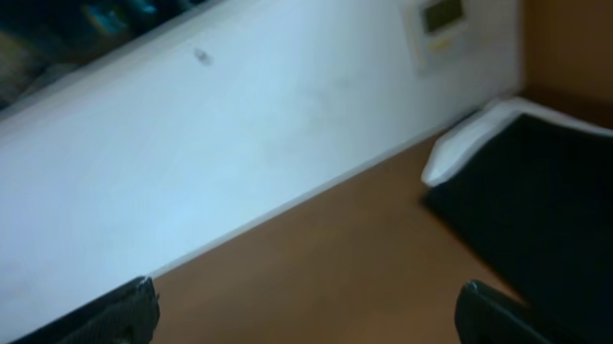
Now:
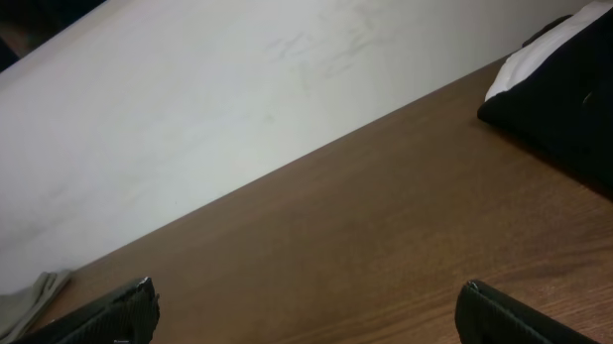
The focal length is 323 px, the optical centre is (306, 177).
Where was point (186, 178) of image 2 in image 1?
[152, 240]
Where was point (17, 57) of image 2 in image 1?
out of view
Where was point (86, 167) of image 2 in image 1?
[41, 235]
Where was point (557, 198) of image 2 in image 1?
hidden
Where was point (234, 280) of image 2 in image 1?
out of view
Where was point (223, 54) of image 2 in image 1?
[193, 129]
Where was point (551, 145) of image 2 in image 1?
[475, 241]
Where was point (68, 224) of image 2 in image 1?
[15, 292]
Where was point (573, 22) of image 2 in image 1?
[487, 123]
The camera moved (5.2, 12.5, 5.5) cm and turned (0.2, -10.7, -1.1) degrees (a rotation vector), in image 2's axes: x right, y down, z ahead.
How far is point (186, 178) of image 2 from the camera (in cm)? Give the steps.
In image 1: (152, 240)
Lens distortion: small
Corrected for the turn = (152, 240) rotated by (-0.2, 10.7, 1.1) degrees = (220, 235)
Disparity in y = 235 - 178 = 57 px
Pixels from centre = 235 - 177 = 58 px
Depth = (focal length × move down - pixels from centre × move ahead) / disparity = (323 × 12.5 - 58 × 5.5) / 57 = (4037.5 - 319) / 57 = 3718.5 / 57 = 65.2 cm
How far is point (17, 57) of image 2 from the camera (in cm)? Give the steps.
In image 1: out of view, so can't triangulate
Depth by eye ≈ 54.1 cm
